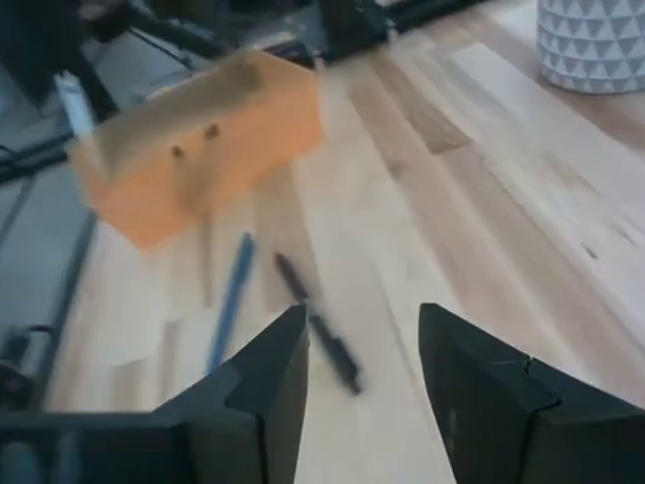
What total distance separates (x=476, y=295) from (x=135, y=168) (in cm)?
43.5

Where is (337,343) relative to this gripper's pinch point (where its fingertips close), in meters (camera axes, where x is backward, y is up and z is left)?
(-0.181, -0.048, 0.000)

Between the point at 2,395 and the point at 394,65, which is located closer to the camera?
the point at 2,395

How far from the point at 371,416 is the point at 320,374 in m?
0.04

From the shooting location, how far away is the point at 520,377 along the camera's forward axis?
0.219 feet

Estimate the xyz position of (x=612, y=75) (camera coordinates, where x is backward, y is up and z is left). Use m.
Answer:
(-0.376, 0.144, -0.252)

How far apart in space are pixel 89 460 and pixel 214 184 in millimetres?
415

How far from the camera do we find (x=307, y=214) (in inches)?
15.69

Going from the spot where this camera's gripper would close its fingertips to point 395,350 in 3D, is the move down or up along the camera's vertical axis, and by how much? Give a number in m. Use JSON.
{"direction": "down", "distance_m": 0.050}

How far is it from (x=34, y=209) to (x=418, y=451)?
113.77 inches

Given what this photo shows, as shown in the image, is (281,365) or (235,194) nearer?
(281,365)

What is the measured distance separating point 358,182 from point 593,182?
0.19 m

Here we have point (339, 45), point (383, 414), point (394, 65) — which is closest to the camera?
point (383, 414)

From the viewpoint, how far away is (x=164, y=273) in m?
0.40

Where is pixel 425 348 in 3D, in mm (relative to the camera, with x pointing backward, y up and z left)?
(-98, -24, -23)

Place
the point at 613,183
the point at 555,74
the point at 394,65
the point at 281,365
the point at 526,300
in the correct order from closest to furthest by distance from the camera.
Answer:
the point at 281,365
the point at 526,300
the point at 613,183
the point at 555,74
the point at 394,65

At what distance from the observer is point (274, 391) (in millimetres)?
64

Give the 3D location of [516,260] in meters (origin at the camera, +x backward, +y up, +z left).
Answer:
(-0.299, -0.012, -0.133)

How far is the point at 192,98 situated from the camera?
54.4 cm

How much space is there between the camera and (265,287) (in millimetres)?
350

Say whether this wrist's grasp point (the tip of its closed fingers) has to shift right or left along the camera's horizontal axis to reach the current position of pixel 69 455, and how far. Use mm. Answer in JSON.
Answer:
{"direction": "left", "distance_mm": 31}

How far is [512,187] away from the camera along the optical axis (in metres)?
0.35

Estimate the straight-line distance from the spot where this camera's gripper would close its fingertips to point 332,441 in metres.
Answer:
0.17

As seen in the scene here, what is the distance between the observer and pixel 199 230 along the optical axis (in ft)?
1.40

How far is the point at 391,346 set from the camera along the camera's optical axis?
28.2 centimetres

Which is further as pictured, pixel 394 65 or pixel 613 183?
pixel 394 65

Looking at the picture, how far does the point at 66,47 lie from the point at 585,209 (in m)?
0.60
